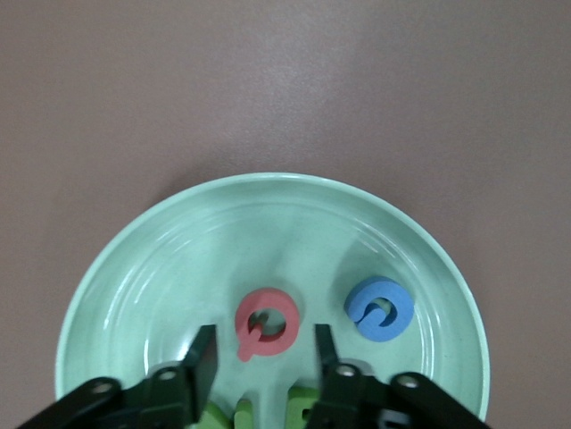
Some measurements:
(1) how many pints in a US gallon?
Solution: 8 pints
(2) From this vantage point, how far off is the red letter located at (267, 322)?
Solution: Its depth is about 17.8 centimeters.
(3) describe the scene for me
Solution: A pale green round dish sits on a plain brownish surface, with a few colorful letter-shaped pieces in it. One is red, one is blue, and some green ones are partly cut off at the bottom edge. Two black gripper jaws reach in from the bottom of the frame.
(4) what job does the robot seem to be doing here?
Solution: Probably picking or placing toy letters
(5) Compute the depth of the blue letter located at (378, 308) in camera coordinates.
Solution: It's 17.1 centimeters away.
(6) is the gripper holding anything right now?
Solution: No, the jaws are open and nothing is clamped between them.
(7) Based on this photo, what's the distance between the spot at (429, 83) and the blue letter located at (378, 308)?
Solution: approx 11.2 centimeters
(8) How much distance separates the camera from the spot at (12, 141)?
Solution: That's 16.6 centimeters.
